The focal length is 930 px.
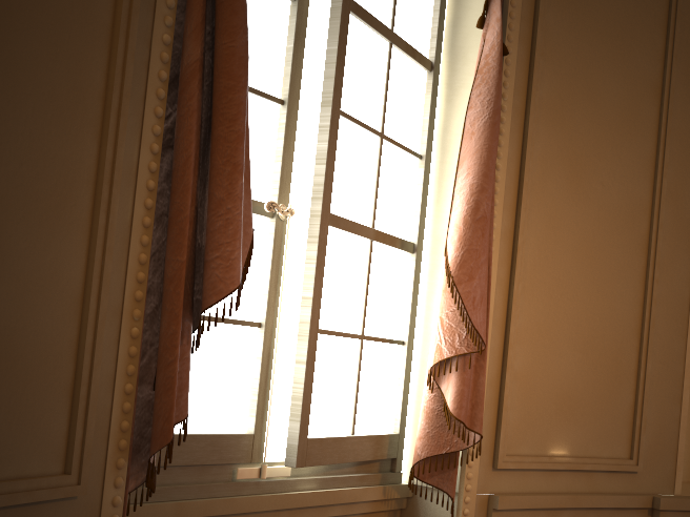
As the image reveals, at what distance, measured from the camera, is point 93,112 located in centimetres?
186

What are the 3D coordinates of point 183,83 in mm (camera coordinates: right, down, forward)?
(-339, -368, 2042)

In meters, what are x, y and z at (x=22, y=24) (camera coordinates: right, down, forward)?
(-0.55, -0.40, 1.69)

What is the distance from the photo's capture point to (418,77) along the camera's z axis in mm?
3139

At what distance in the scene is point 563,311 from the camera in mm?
3216

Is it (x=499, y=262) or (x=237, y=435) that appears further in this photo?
(x=499, y=262)

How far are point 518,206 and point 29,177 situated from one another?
1.79m

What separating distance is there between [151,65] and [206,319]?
0.73 m

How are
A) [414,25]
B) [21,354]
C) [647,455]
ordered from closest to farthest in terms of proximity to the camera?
1. [21,354]
2. [414,25]
3. [647,455]

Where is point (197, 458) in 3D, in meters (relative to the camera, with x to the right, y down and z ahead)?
(-0.38, 0.52, 2.43)

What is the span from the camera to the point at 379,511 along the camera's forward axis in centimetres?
303

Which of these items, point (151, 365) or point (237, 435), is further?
point (237, 435)

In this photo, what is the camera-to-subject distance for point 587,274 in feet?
10.8

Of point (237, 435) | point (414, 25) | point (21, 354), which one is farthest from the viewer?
point (414, 25)

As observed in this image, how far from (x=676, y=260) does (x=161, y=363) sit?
224cm

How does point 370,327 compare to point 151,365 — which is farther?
point 370,327

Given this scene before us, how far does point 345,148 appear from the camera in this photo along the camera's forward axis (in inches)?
108

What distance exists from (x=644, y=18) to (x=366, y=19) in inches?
49.0

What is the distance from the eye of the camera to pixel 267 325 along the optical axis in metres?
2.62

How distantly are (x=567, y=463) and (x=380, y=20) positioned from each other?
5.28 feet

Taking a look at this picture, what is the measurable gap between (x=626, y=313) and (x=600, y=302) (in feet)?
0.45

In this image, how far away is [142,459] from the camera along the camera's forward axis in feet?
6.94

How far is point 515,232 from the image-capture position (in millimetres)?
3092
